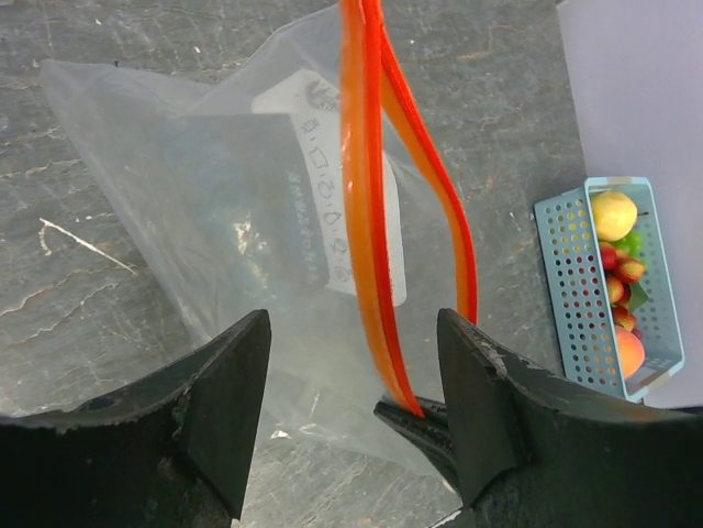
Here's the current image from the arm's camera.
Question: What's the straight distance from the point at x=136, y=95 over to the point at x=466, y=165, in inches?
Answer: 14.8 in

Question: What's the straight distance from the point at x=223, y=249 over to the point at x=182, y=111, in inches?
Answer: 4.6 in

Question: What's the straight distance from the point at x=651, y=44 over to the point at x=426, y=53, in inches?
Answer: 16.0 in

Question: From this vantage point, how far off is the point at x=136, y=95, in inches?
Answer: 12.9 in

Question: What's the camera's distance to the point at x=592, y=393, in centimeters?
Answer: 8.1 cm

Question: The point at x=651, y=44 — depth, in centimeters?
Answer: 66.2 cm

